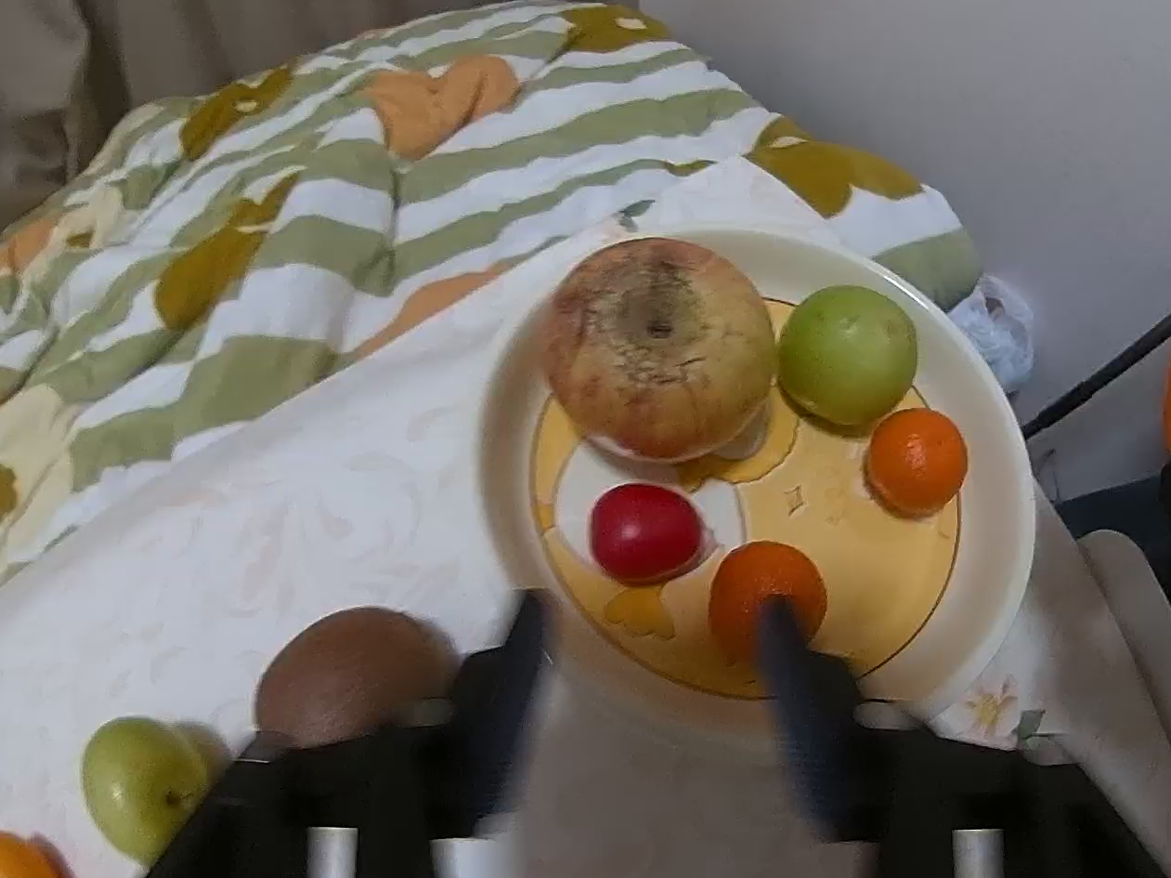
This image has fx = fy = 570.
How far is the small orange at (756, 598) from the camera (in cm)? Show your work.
Physical size ≈ 3.3 cm
Opposite edges: (709, 617), (820, 574)
Size in pixels = √((820 − 709)² + (617 − 574)²) = 119 px
Depth = focal length × physical size ÷ size in pixels = 570 × 3.3 ÷ 119 = 15.8 cm
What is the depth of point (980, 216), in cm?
61.4
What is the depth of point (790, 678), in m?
0.092
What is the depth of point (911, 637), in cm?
17.6
